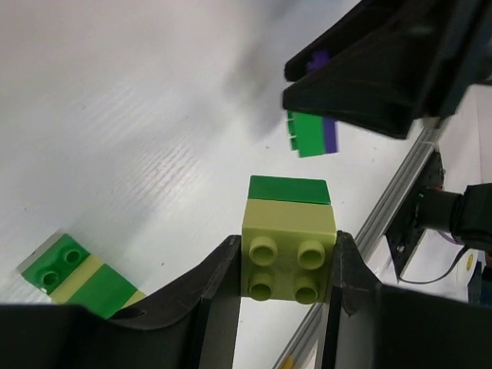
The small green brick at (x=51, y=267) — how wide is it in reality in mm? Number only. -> 18
